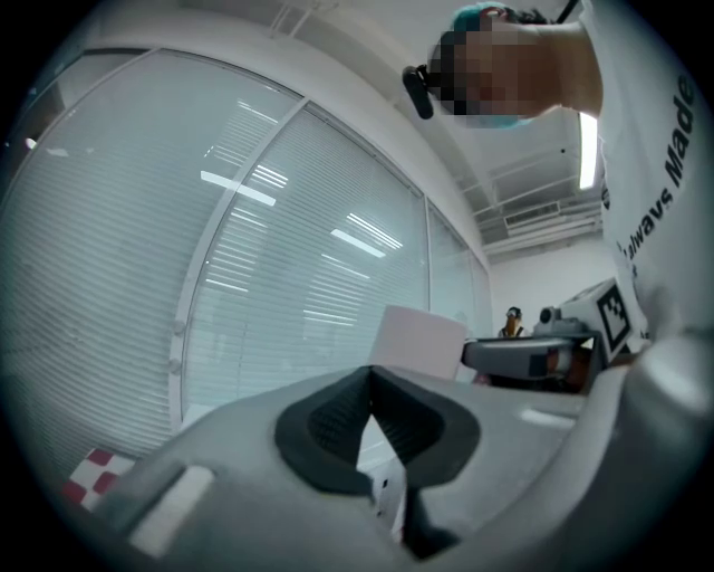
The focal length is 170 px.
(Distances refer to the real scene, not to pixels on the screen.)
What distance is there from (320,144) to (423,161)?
145.2 centimetres

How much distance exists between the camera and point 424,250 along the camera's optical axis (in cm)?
122.7

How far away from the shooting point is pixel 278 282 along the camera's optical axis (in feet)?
1.76

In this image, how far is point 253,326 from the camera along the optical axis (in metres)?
0.46

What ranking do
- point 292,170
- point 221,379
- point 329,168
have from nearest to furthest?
point 221,379 → point 292,170 → point 329,168

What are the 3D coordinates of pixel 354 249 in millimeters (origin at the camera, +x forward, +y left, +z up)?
(782, 26, 170)

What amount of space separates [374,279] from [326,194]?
471 mm

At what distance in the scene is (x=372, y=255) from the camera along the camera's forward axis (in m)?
0.85

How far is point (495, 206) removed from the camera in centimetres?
229.4

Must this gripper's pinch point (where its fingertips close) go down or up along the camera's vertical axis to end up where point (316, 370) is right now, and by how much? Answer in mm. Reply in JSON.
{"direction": "down", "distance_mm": 255}

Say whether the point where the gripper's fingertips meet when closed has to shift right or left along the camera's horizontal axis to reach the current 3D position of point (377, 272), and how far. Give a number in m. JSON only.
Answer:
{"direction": "right", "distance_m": 0.085}

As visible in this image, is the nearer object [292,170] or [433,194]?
[292,170]

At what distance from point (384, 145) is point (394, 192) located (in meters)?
0.48

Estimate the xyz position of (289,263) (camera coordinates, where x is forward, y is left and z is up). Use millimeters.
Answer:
(573, 251, 81)

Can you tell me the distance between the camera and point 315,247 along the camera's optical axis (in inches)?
25.57

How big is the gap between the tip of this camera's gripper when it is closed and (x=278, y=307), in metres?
0.50

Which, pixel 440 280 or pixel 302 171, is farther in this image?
pixel 440 280

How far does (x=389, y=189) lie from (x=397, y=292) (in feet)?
2.42

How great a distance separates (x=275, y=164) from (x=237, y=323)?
2.086ft

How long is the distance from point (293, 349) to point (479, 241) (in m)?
3.41

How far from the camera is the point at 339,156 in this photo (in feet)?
2.71

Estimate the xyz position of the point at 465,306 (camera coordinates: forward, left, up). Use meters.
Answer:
(1.669, -1.168, -0.231)

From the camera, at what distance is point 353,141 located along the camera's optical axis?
93.2 cm

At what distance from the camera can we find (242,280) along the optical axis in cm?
46.1

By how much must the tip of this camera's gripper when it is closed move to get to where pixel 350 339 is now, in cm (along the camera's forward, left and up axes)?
(57.7, 4.5, -17.1)

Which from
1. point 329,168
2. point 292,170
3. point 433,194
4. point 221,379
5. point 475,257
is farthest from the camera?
point 475,257

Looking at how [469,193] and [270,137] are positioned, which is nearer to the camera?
[270,137]
